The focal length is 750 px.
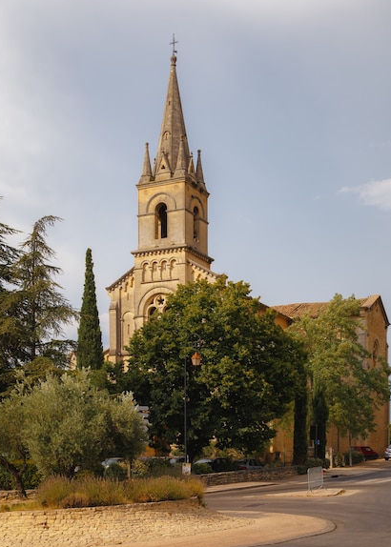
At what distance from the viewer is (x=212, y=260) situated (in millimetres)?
61286

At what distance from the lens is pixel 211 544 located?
622 inches

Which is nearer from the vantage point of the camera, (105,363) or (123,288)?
(105,363)

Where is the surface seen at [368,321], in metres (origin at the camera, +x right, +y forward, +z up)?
(16.56, 71.62, -4.61)

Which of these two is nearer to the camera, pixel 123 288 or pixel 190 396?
pixel 190 396

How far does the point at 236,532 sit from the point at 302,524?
2.30 metres

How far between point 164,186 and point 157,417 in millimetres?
25935

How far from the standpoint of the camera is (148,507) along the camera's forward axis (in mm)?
17898

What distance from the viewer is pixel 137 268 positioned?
59.4 m

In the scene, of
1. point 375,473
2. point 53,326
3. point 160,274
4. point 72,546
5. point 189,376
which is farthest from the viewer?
point 160,274

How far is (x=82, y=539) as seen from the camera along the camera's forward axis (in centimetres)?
1616

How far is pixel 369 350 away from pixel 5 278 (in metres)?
46.8

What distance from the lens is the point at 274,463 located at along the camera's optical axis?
158ft

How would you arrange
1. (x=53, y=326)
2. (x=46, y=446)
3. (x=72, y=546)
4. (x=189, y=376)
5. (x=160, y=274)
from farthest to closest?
(x=160, y=274), (x=189, y=376), (x=53, y=326), (x=46, y=446), (x=72, y=546)

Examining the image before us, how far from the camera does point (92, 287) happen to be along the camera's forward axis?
52.2m

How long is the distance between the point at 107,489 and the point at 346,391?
128ft

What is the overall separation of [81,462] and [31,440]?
1455 mm

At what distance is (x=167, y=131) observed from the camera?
203 feet

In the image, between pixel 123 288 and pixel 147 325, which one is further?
pixel 123 288

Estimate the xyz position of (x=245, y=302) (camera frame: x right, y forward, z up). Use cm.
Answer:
(266, 3971, -154)

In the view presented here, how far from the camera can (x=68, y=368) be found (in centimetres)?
3249

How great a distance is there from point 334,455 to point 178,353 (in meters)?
21.5

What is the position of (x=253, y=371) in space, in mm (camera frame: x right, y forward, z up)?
(2947, 38231, -4994)
